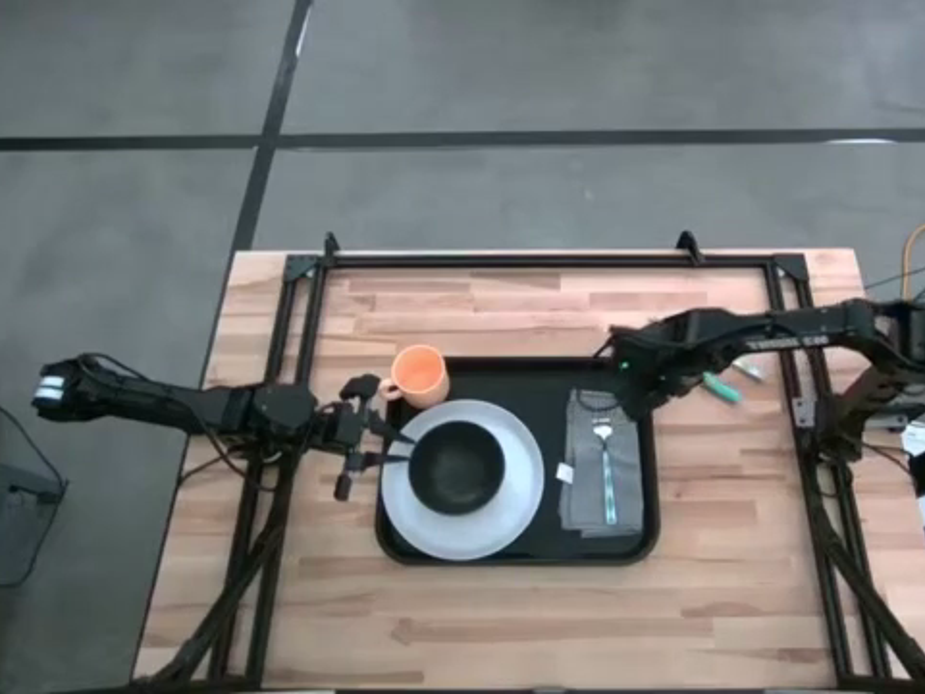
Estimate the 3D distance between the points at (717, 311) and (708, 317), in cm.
1.4
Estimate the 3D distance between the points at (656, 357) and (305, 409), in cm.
47.2
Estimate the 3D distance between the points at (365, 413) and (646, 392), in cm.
42.9
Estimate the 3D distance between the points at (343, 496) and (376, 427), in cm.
10.8
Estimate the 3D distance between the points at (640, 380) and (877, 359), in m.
0.362
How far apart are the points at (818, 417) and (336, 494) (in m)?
0.719
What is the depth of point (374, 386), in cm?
91.7
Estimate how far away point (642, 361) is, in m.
0.845
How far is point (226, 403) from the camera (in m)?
0.852
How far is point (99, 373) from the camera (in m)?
0.819
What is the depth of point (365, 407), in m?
0.929
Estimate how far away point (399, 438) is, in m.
0.929
